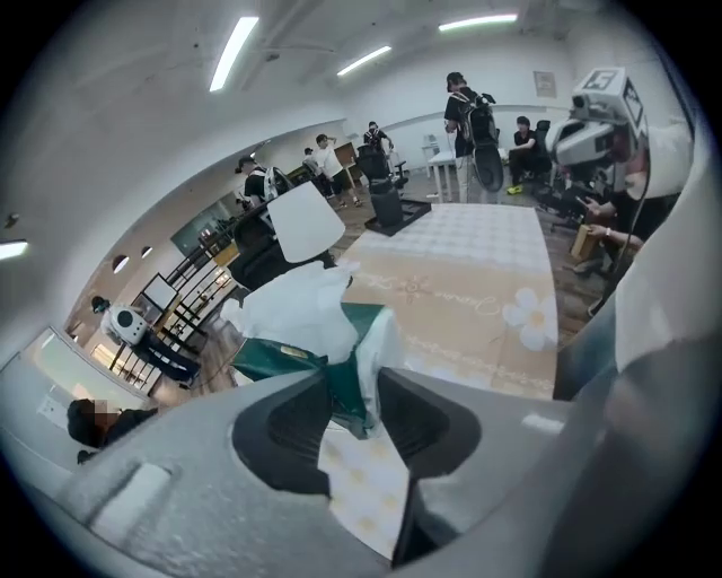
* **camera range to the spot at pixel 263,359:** 10.4 centimeters
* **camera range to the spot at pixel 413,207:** 85.3 centimeters
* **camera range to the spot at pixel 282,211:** 41.3 centimeters
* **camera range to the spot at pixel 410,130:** 336.7 centimeters
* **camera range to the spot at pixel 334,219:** 48.4 centimeters
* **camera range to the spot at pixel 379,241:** 77.4 centimeters
